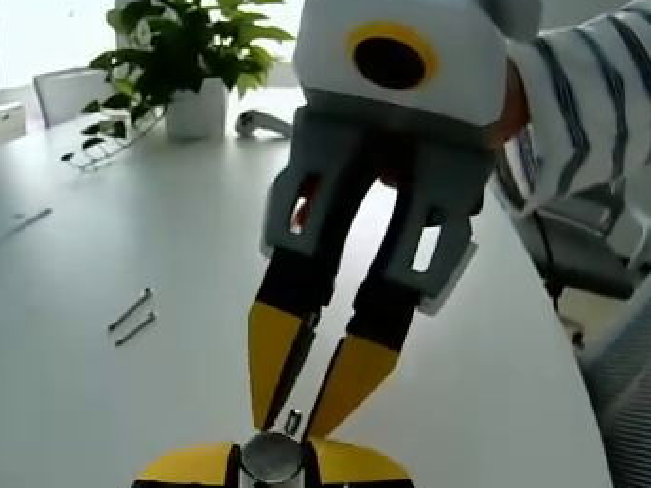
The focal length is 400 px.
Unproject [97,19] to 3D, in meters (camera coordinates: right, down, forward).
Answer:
(-1.710, -1.832, 2.435)

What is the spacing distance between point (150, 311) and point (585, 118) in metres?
0.315

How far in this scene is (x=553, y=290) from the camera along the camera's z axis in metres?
1.211

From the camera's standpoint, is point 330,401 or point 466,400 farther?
point 466,400

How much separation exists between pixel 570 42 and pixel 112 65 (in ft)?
2.415

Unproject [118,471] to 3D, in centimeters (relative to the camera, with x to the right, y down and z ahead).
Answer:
(-9.7, 11.1, 15.2)

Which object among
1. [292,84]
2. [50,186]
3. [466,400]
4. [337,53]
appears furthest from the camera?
[292,84]

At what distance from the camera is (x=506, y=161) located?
0.222 m

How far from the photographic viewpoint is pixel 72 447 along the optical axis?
156 millimetres

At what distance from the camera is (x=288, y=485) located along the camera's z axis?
10.9 cm

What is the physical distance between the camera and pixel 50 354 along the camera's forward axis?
0.696ft

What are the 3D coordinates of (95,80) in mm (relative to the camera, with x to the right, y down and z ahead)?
(-964, -736, 1428)

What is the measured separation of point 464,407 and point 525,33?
0.196 metres

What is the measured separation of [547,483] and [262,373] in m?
0.169

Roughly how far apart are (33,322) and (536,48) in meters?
0.377

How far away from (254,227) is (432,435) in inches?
10.94

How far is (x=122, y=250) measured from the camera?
1.130ft

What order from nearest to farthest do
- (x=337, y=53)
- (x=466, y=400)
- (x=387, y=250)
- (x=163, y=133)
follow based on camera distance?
(x=337, y=53), (x=387, y=250), (x=466, y=400), (x=163, y=133)

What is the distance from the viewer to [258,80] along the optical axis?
2.786 feet

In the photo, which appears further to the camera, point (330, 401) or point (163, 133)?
point (163, 133)

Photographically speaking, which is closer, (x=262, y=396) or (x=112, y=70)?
(x=262, y=396)

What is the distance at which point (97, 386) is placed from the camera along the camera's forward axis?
197 mm

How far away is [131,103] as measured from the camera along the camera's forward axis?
0.637m
